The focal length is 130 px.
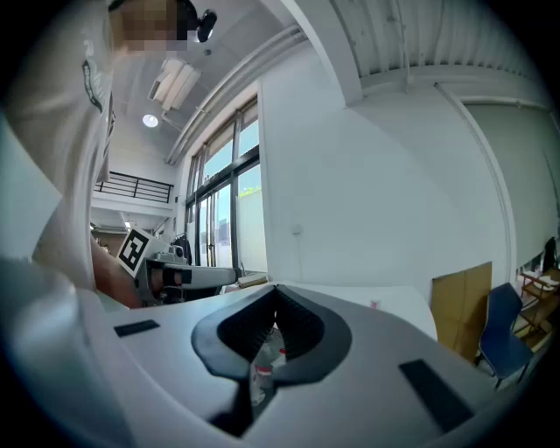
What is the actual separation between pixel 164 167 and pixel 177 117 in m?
2.04

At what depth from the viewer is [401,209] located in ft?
2.40

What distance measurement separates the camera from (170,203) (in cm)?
420.5

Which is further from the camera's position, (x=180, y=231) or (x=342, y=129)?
(x=180, y=231)

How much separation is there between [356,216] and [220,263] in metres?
2.42

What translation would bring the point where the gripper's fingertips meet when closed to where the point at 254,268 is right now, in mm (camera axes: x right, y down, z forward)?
(-381, 659, 1812)

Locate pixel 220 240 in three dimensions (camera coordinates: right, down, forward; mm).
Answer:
(-1140, 366, 2419)

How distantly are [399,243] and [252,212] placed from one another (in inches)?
72.02

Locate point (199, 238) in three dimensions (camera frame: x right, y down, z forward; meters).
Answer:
(-1.991, 0.428, 2.989)

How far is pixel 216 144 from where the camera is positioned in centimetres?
312.2

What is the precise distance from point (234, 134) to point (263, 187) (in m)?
1.96

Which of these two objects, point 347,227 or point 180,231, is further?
point 180,231

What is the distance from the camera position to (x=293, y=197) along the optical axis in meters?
1.25

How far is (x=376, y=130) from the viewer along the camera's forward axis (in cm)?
82.6

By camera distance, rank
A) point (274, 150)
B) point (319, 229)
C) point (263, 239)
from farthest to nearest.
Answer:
point (263, 239) > point (274, 150) > point (319, 229)

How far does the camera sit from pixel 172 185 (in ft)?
14.20

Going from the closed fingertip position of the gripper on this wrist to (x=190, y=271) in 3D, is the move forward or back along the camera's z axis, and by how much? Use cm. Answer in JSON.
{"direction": "forward", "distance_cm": 4.7}

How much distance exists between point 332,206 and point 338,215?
0.09m

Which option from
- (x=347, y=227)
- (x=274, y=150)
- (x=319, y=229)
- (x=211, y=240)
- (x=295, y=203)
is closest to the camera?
(x=347, y=227)

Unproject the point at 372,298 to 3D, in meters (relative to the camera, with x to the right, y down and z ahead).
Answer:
(0.501, 0.420, 0.568)

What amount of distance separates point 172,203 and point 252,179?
4.15 meters

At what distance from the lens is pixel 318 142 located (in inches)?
44.32

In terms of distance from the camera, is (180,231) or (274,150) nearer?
(274,150)

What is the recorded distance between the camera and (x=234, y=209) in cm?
222.0

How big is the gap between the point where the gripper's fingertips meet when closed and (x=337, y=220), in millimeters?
1007

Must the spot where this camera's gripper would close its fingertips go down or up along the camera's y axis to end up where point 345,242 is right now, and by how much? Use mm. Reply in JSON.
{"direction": "down", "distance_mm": 113}

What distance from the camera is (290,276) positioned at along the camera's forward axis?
119.2 cm
